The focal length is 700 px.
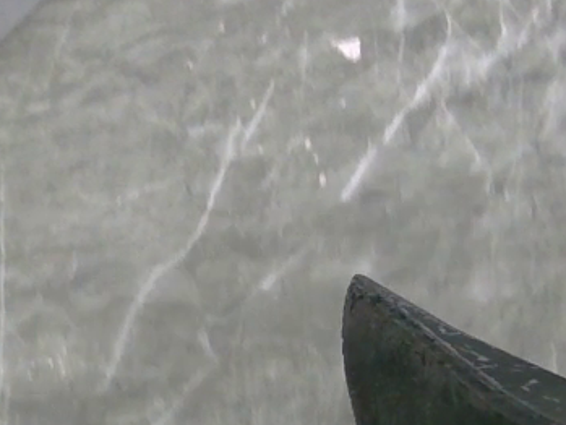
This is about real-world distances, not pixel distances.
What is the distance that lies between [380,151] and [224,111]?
0.196ft

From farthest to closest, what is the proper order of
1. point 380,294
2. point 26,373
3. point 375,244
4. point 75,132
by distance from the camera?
point 75,132 > point 375,244 > point 26,373 > point 380,294

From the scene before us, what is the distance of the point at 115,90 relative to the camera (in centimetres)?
27.3

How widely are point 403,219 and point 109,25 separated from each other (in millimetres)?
147

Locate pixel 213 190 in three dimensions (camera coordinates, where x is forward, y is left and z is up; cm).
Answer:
(25.2, 2.6, 0.8)

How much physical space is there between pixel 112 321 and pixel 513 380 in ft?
0.512

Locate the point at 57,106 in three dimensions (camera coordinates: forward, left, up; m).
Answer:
(0.269, 0.090, 0.042)

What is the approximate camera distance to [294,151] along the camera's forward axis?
260 millimetres

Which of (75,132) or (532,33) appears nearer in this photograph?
(75,132)

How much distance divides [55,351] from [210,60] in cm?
13.0

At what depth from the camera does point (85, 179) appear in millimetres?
253

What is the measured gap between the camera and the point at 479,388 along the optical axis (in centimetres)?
9.2

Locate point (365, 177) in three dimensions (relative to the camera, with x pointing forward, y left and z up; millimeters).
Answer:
(255, -28, 12)

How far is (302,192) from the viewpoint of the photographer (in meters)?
0.252

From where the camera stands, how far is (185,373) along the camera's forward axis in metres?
0.219

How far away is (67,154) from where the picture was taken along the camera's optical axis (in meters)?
0.258

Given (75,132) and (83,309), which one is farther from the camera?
(75,132)

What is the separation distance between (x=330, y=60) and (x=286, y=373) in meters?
0.126

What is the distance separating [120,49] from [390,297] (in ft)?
0.634

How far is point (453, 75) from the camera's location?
0.278 metres

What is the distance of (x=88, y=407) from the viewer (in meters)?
0.212

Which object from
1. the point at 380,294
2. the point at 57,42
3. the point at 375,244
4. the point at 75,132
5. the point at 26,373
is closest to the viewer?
the point at 380,294

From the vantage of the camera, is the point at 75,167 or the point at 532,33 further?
the point at 532,33
